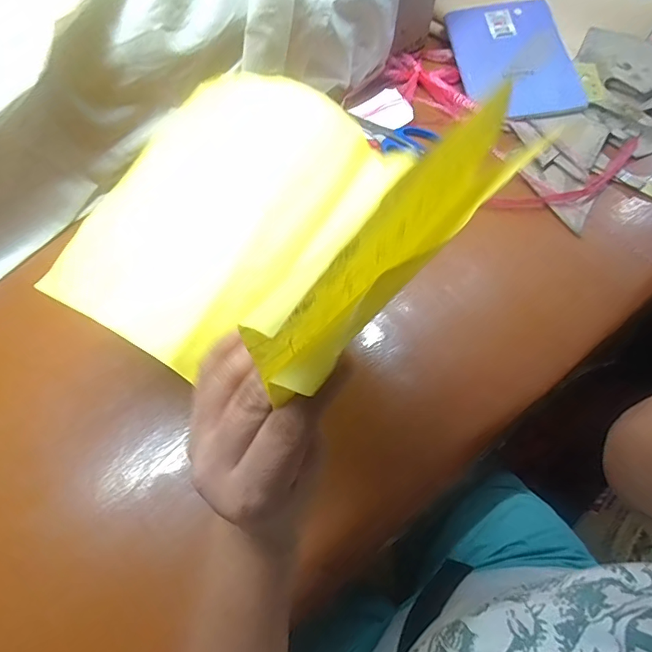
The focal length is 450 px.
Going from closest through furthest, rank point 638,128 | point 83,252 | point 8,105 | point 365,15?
point 83,252 → point 8,105 → point 365,15 → point 638,128

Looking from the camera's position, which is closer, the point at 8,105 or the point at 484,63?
the point at 8,105

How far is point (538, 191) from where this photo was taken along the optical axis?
0.54 metres

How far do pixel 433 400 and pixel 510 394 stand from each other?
74 mm

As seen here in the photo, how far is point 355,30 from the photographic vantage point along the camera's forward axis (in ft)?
1.65

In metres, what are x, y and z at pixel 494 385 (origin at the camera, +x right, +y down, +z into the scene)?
(0.166, 0.058, 0.442)

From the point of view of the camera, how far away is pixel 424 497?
17.88 inches

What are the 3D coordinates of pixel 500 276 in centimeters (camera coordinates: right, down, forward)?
(19.2, -5.4, 49.6)

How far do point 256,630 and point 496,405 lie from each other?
289mm

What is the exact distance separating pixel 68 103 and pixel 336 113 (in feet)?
0.89

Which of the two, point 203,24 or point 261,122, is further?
point 203,24

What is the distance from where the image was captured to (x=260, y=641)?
260 millimetres

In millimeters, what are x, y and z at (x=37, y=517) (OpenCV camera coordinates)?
(-248, 164, 385)

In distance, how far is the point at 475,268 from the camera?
1.636 ft

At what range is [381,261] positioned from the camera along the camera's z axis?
211 millimetres

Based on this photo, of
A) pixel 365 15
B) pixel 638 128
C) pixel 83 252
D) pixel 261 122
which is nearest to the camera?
pixel 83 252

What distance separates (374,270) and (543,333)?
0.33 m

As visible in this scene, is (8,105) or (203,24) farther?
(203,24)

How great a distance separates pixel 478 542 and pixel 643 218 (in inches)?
16.75

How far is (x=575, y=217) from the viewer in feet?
1.73

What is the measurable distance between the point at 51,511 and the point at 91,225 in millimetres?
252

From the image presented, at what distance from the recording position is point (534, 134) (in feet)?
1.89

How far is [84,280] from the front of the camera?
0.28 metres
